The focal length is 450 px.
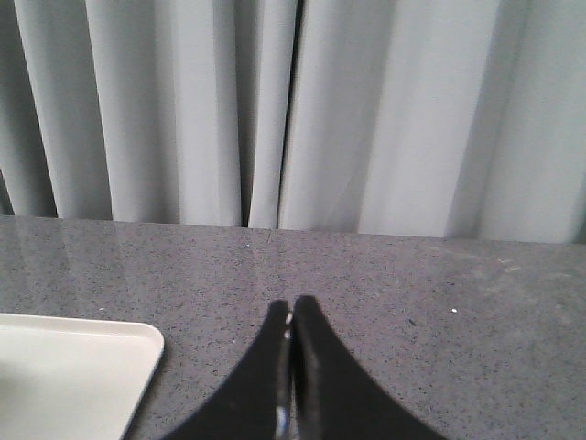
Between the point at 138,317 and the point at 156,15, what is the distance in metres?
0.363

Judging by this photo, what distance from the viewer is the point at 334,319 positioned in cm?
46.3

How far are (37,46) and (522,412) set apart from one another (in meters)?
0.648

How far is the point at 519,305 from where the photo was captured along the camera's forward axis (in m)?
0.490

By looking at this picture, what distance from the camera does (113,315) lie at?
1.506 feet

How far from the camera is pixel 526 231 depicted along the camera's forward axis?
25.22 inches

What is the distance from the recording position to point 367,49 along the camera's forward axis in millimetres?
556

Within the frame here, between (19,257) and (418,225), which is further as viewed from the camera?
(418,225)

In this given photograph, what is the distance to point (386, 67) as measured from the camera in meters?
0.567

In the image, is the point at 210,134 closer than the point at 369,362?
No

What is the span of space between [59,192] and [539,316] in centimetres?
63.1

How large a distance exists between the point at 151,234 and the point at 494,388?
444mm

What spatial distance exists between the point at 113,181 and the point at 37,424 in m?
0.360

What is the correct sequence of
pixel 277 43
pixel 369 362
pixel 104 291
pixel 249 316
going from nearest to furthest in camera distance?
1. pixel 369 362
2. pixel 249 316
3. pixel 104 291
4. pixel 277 43

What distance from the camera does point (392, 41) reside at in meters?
0.552

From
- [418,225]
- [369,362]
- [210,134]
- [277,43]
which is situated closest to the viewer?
[369,362]

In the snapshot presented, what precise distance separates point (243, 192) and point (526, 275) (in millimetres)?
380

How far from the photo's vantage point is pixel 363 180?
63.9 centimetres

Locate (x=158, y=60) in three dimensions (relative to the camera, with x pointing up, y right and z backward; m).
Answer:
(0.191, -0.169, -0.584)

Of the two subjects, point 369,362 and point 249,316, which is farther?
point 249,316

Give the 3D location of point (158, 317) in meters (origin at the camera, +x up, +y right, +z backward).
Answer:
(-0.109, -0.133, -0.458)

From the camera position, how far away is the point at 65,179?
0.644m

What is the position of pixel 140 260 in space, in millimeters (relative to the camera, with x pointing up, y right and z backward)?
(-63, -183, -554)
